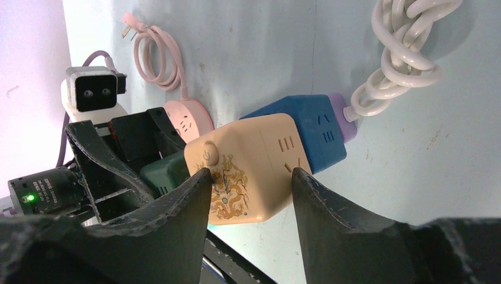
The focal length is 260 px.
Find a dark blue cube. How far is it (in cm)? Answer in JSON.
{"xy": [308, 107], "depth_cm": 19.2}
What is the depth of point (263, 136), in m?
0.144
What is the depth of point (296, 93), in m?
0.273
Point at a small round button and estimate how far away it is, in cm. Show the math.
Location: (209, 149)
Endpoints: (210, 142), (210, 165)
Size in pixels = 165 - 142 = 23 px
True size: about 1.3 cm
Depth = focal length * true size / size in pixels = 260 * 1.3 / 23 = 14.7 cm
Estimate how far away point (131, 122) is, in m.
0.282
